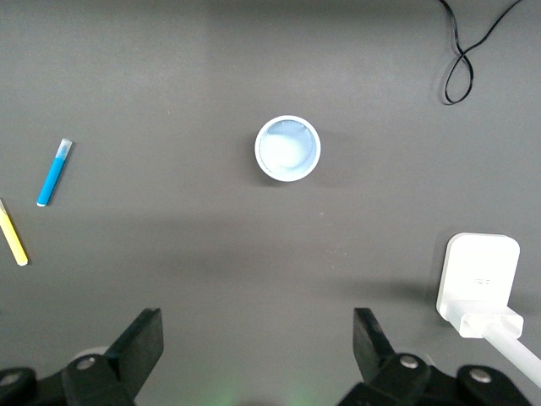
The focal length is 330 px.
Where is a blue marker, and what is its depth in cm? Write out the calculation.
Pixel: (62, 151)
Edges: (40, 206), (67, 140)
Apparent size = sqrt((67 - 40)**2 + (206 - 140)**2) = 71 px
Actual size ~ 13.0 cm
Depth = focal length * actual size / apparent size = 330 * 13.0 / 71 = 60.4 cm
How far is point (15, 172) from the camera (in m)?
0.577
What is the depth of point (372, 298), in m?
0.608
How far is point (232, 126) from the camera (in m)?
0.544
